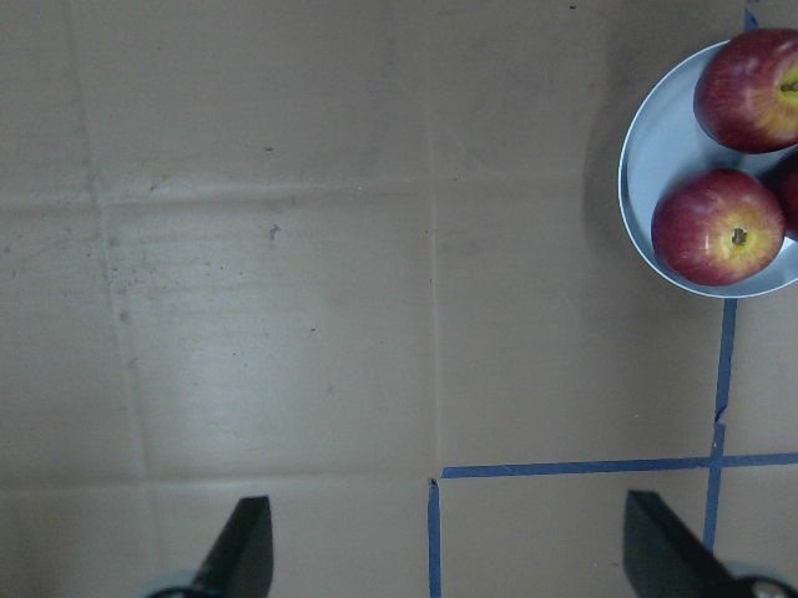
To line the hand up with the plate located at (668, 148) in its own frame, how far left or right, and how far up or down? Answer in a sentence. Move the gripper 18.0 centimeters right and 14.1 centimeters up.
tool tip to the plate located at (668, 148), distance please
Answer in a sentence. The gap is 36.0 centimeters.
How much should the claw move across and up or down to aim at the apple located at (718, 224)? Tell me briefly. 18.9 centimeters right and 8.4 centimeters up, roughly.
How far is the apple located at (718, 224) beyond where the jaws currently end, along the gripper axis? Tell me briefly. Around 22.1 centimeters forward.
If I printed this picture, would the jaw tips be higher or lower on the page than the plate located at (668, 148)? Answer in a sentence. The jaw tips are lower in the picture.
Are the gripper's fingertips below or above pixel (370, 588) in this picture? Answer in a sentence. In the picture, the gripper's fingertips are above pixel (370, 588).
